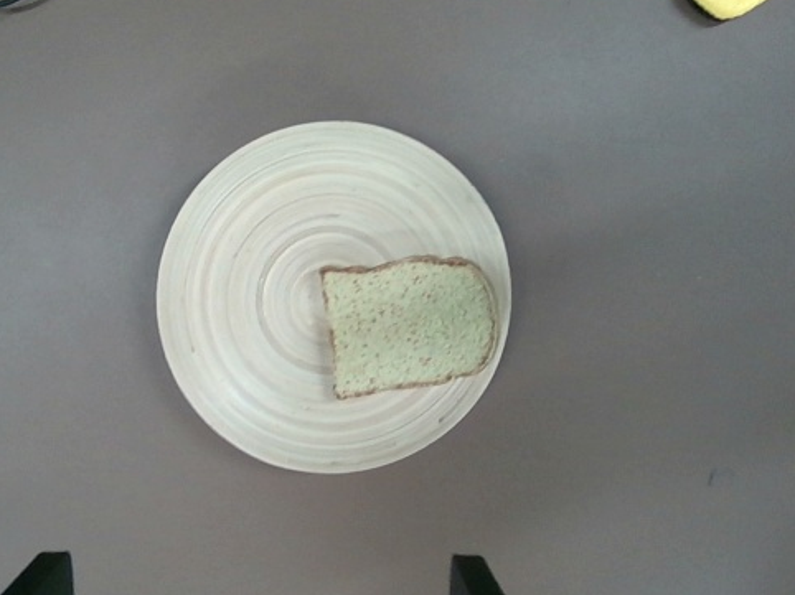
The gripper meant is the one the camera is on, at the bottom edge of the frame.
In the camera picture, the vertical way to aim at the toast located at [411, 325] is up.
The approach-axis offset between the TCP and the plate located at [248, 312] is 16 inches.
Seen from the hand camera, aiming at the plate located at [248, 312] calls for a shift up.
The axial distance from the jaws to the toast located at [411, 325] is 16 inches.
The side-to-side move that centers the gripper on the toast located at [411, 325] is 4 inches right.
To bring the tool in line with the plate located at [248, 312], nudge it left.
